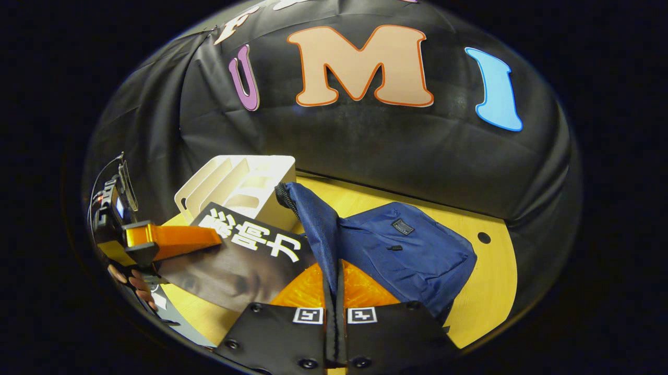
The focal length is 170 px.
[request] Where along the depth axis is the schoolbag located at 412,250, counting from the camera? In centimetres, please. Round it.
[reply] 29 cm
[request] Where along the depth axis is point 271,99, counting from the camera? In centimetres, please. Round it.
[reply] 44 cm
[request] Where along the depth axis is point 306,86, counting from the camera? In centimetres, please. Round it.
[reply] 38 cm
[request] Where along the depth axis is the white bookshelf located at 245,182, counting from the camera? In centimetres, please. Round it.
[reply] 35 cm
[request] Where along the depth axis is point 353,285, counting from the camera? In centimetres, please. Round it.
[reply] 10 cm
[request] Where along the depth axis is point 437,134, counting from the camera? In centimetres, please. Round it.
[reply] 35 cm
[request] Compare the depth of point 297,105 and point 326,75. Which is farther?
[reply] point 297,105
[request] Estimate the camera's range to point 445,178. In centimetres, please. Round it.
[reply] 42 cm
